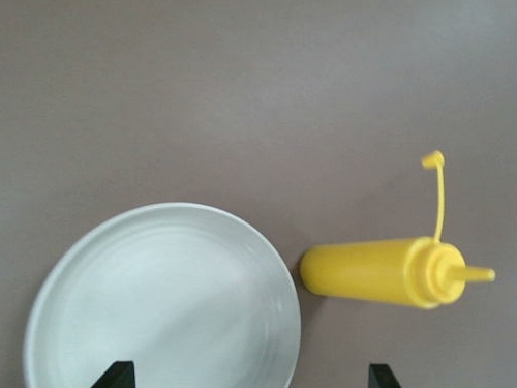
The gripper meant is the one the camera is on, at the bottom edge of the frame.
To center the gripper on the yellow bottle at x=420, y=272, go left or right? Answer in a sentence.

To grasp the yellow bottle at x=420, y=272, the jaws have to slide right.

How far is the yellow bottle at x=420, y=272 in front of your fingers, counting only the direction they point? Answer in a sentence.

For the fingertips to be even with the yellow bottle at x=420, y=272, the arm must advance 9.7 cm.

